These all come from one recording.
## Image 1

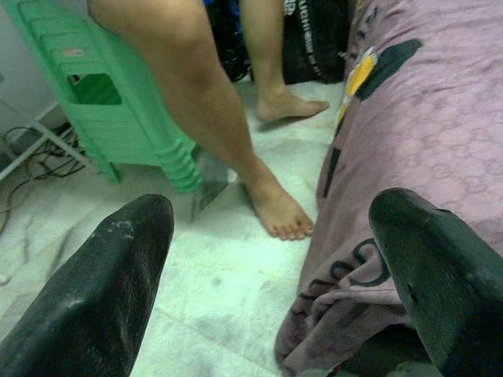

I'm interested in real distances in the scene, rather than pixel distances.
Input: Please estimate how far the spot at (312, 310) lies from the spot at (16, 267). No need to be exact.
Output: Roughly 0.95 metres.
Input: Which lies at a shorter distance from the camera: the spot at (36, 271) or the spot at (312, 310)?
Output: The spot at (312, 310).
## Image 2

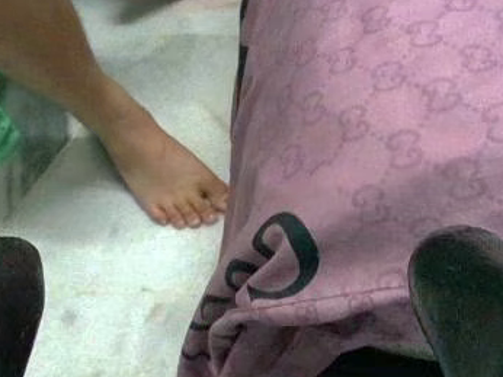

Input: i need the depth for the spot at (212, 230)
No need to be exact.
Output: Roughly 0.74 metres.
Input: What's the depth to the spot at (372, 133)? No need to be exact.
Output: Roughly 0.23 metres.
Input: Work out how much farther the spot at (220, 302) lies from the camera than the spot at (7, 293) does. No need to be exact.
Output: Roughly 0.23 metres.
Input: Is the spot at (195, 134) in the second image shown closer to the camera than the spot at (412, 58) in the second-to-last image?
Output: No.
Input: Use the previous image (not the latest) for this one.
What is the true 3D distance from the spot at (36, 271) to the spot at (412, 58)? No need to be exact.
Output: Roughly 1.01 metres.
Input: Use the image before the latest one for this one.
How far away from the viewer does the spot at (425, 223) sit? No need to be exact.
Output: Roughly 0.07 metres.
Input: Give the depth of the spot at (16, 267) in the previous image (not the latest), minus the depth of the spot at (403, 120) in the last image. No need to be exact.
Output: 0.69 metres.
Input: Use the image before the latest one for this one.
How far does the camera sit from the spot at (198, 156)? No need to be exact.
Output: Roughly 1.02 metres.
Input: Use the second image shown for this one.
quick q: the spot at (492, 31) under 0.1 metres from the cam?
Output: No.
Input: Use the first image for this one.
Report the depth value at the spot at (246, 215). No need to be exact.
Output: Roughly 0.82 metres.
